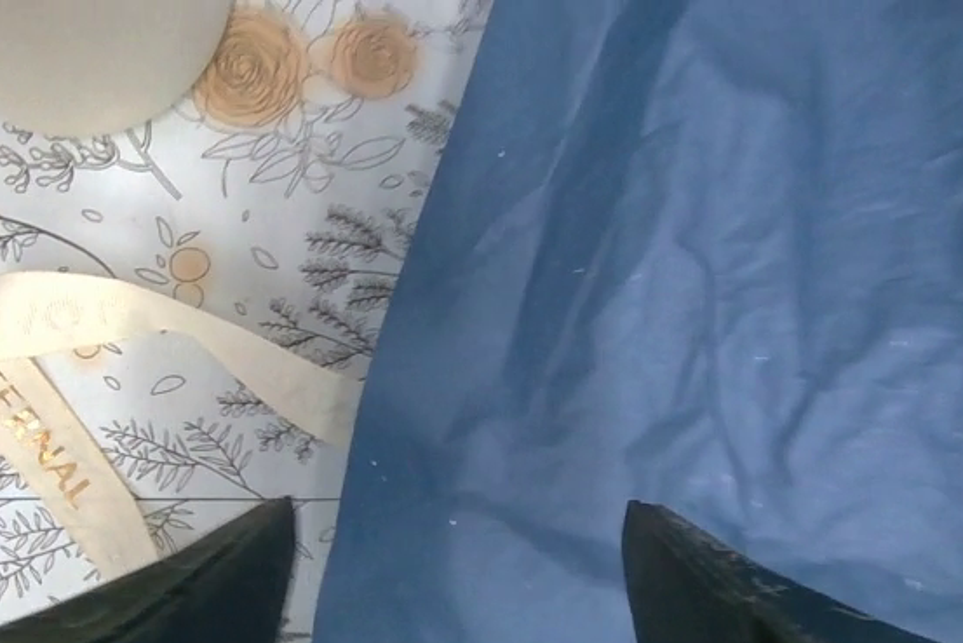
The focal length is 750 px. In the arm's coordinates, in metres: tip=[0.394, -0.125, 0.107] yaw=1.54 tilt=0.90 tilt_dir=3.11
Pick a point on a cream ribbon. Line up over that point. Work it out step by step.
Cream ribbon: at (40, 314)
Going straight down, the gripper lands at: (457, 497)
Error right in the image ≈ -0.125 m
Error up in the image ≈ 0.053 m
Image right, in the arm's axes = (cos(yaw), sin(yaw)) = (cos(1.54), sin(1.54)) = (0.031, 1.000)
Image up, in the arm's axes = (-sin(yaw), cos(yaw)) = (-1.000, 0.031)
Move = error right * image right + error up * image up = -0.125 * (0.031, 1.000) + 0.053 * (-1.000, 0.031) = (-0.057, -0.123) m
Target = tip + move = (0.394, -0.125) + (-0.057, -0.123) = (0.337, -0.248) m
Length of the move = sqrt((-0.057)^2 + (-0.123)^2) = 0.136 m
Lined up before moving (within 0.02 m)? 0.136 >= 0.02, so no
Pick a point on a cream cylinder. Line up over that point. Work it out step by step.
Cream cylinder: at (70, 65)
Going straight down, the gripper lands at: (457, 497)
Error right in the image ≈ -0.113 m
Error up in the image ≈ 0.124 m
Image right, in the arm's axes = (cos(yaw), sin(yaw)) = (cos(1.54), sin(1.54)) = (0.031, 1.000)
Image up, in the arm's axes = (-sin(yaw), cos(yaw)) = (-1.000, 0.031)
Move = error right * image right + error up * image up = -0.113 * (0.031, 1.000) + 0.124 * (-1.000, 0.031) = (-0.128, -0.109) m
Target = tip + move = (0.394, -0.125) + (-0.128, -0.109) = (0.266, -0.234) m
Length of the move = sqrt((-0.128)^2 + (-0.109)^2) = 0.168 m
Lined up before moving (within 0.02 m)? 0.168 >= 0.02, so no
